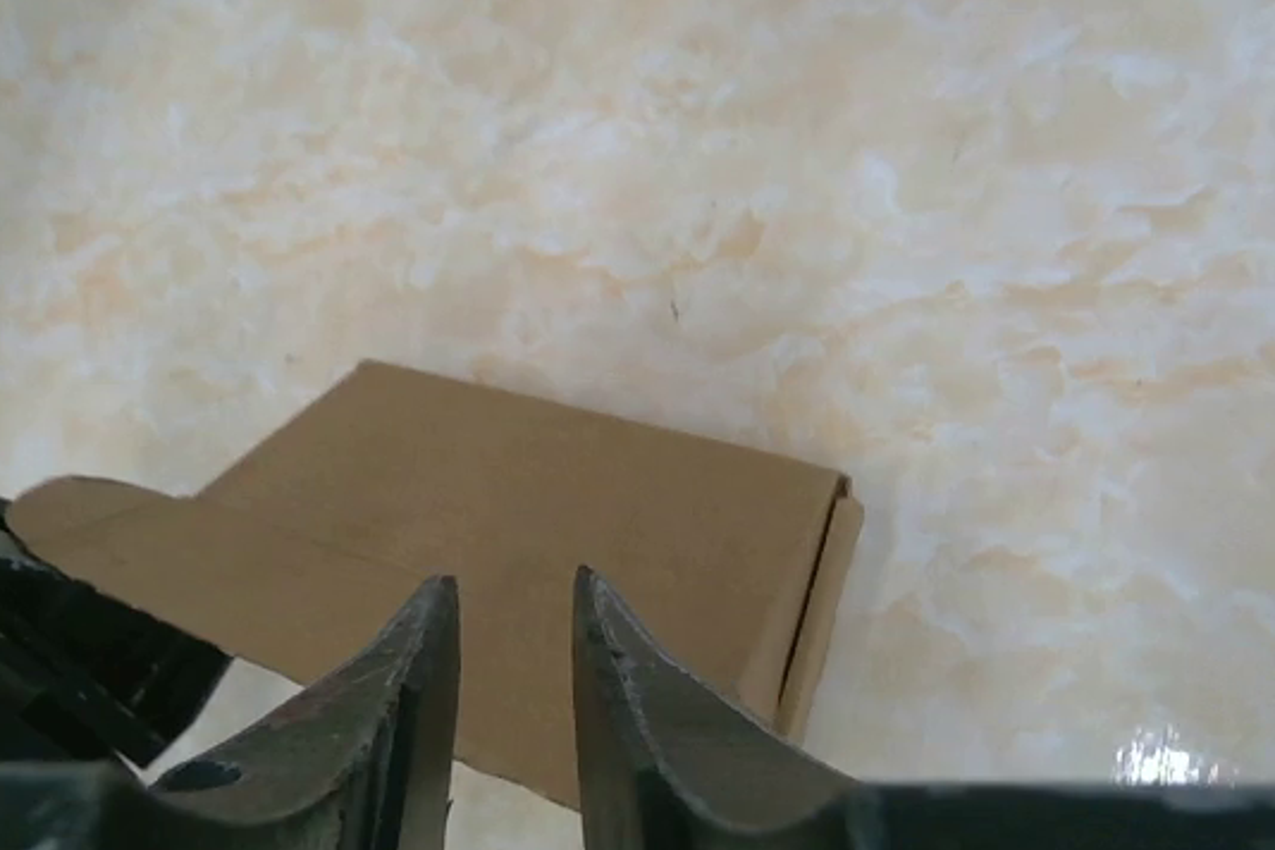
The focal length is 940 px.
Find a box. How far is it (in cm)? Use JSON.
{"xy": [404, 478], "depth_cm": 29.4}
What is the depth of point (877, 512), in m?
0.312
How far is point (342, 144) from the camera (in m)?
0.437
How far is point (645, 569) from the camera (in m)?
0.253
